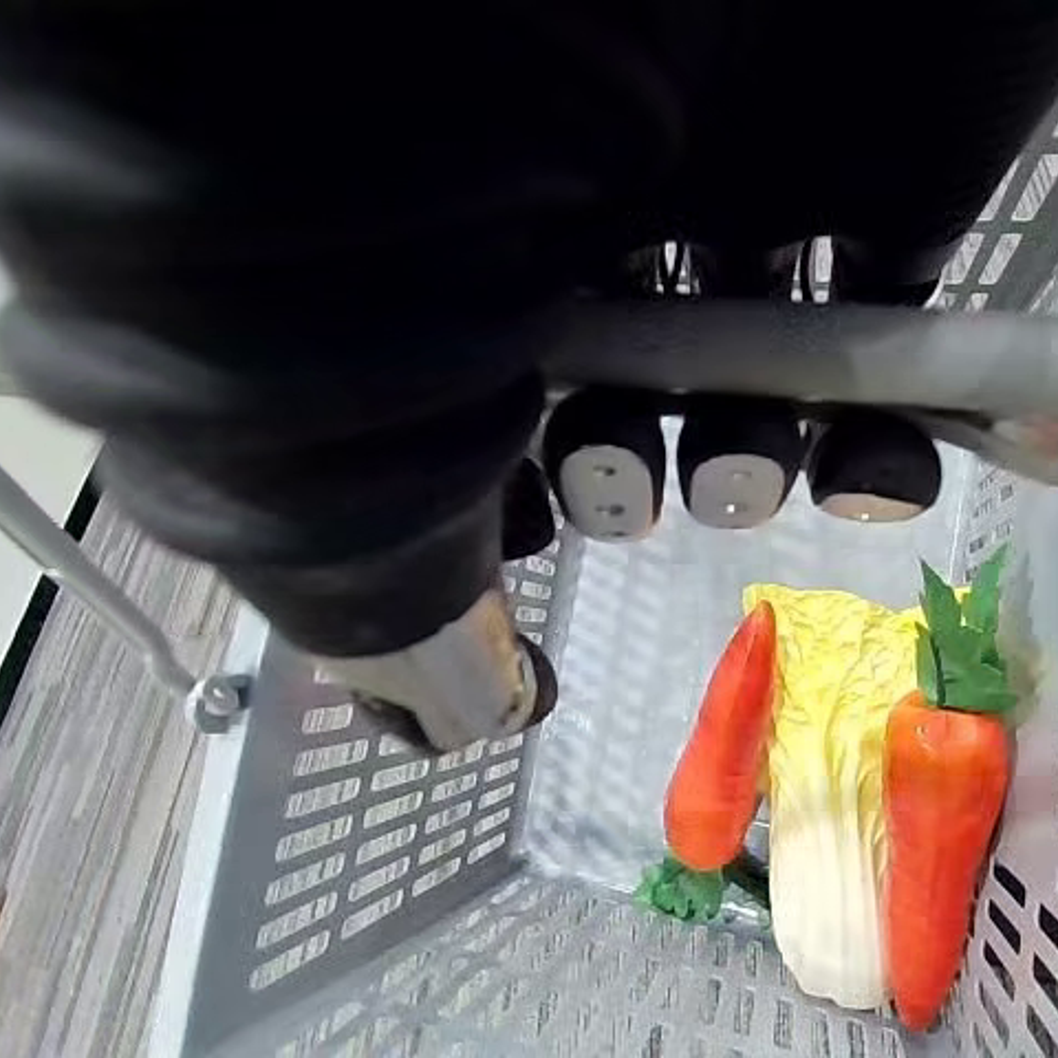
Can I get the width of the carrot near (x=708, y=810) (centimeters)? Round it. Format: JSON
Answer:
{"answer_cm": 3}
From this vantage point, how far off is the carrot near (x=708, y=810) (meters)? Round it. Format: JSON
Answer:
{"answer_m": 0.27}
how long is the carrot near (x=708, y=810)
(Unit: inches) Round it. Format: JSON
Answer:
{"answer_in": 4}
